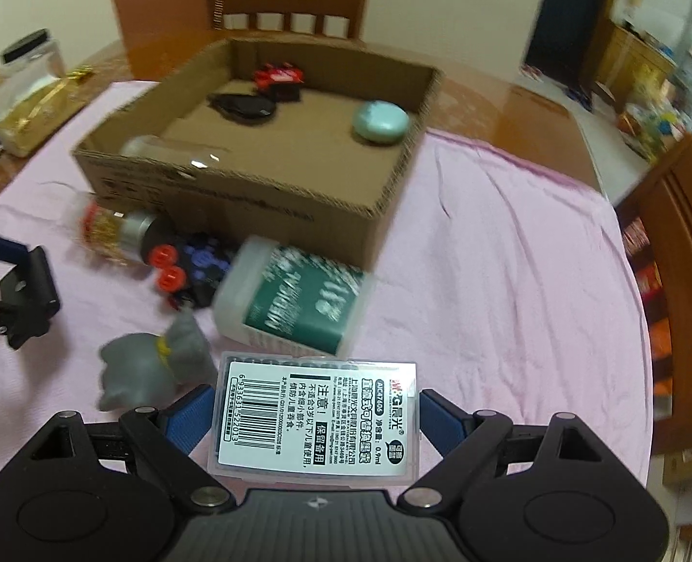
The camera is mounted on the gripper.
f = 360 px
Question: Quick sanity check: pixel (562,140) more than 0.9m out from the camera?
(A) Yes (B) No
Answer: B

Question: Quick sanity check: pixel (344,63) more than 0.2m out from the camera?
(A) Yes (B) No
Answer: A

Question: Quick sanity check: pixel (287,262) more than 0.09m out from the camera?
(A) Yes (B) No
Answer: A

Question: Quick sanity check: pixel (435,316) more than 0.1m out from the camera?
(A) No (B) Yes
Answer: B

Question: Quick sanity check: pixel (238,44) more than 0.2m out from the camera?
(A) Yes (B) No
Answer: A

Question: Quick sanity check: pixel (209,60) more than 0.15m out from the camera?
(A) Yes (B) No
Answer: A

